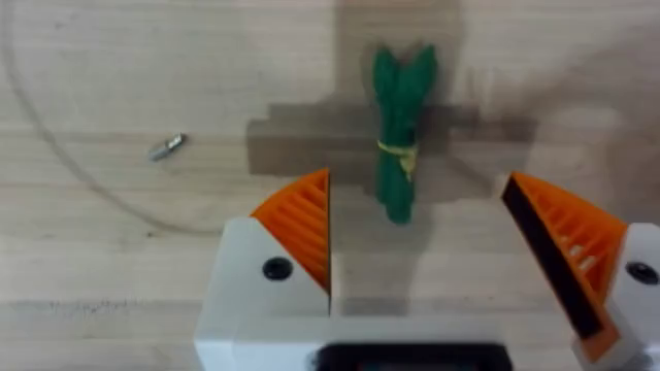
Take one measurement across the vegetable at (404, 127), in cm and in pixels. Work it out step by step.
Actual size: about 10.1 cm
Opposite edges: (404, 62), (404, 223)
Size in pixels = 223 - 62 = 161 px
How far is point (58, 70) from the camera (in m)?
0.197
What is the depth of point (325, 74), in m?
0.207
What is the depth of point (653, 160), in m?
0.242
